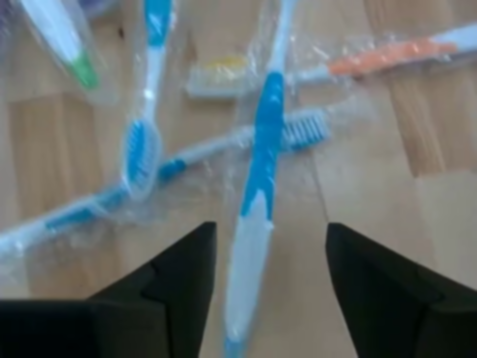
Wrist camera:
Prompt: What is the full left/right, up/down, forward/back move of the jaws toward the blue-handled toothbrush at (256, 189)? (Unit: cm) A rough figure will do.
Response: left: 0, up: 1, forward: 2

